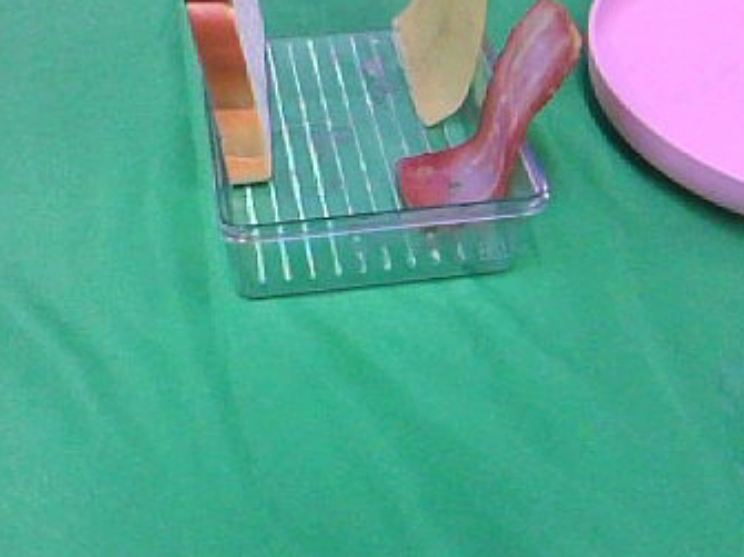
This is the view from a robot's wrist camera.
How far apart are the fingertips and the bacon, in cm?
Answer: I estimate 36.1 cm.
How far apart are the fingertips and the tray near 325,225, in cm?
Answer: I estimate 32.1 cm.
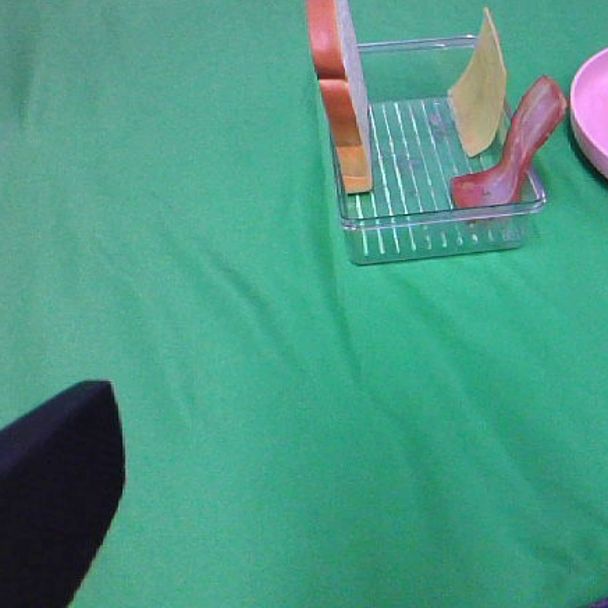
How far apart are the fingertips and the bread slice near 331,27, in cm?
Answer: I estimate 33.3 cm.
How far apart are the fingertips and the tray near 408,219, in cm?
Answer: I estimate 31.6 cm.
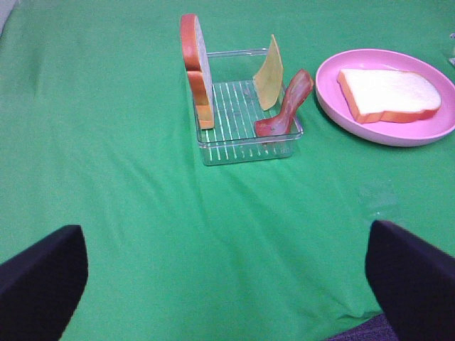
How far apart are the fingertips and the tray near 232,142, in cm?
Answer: I estimate 32.1 cm.
